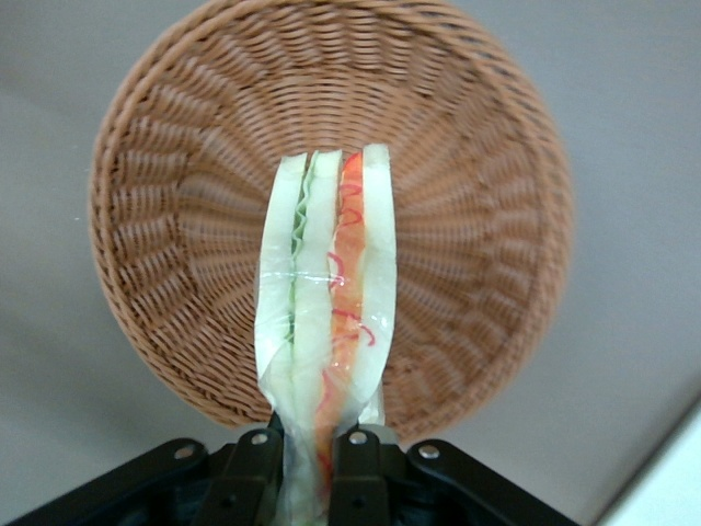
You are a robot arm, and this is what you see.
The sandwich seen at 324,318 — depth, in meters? 0.139 m
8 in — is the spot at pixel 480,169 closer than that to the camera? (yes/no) no
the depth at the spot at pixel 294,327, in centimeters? 13.9 cm
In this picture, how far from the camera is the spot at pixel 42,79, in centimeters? 29.3 cm
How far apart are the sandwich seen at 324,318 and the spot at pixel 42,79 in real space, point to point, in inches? 11.7 in
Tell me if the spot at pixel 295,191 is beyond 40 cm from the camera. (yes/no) no
